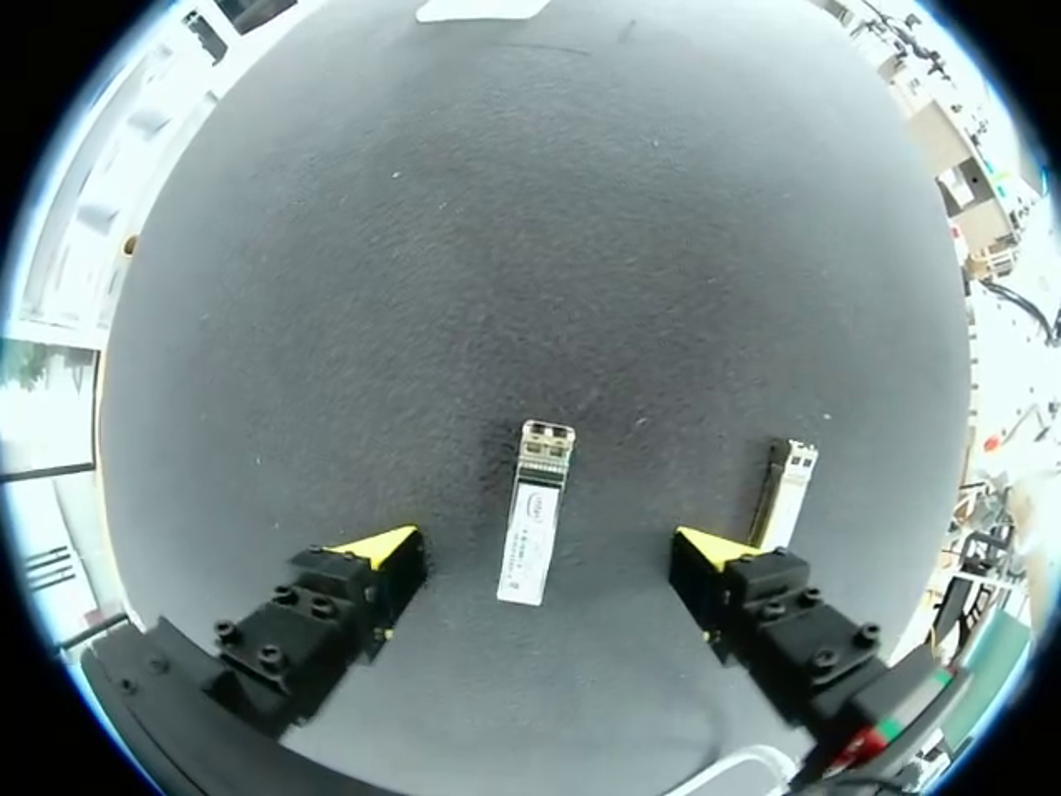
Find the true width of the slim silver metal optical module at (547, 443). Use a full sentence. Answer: In reality, the slim silver metal optical module at (547, 443) is 0.012 metres wide.
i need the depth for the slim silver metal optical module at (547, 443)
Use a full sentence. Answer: Seen from the camera, the slim silver metal optical module at (547, 443) lies at a depth of 0.093 metres.
